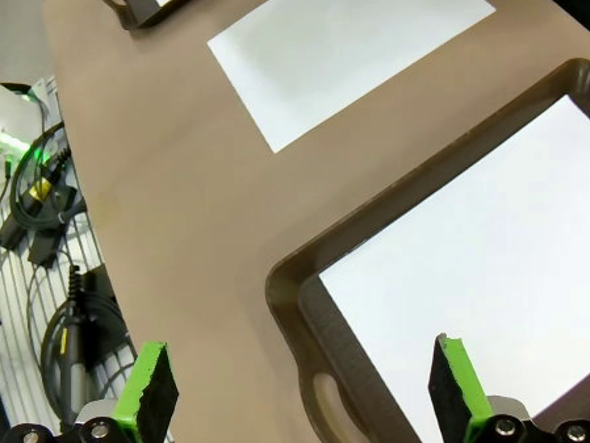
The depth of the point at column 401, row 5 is 50.6 centimetres.
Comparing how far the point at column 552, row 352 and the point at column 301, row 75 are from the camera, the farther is the point at column 301, row 75.
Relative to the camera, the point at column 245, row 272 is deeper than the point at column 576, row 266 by 11.2 centimetres.
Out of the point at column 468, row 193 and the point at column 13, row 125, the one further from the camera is the point at column 13, row 125.
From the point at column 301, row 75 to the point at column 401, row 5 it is 14.6 centimetres.
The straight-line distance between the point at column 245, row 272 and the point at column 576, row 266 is 31.1 centimetres.
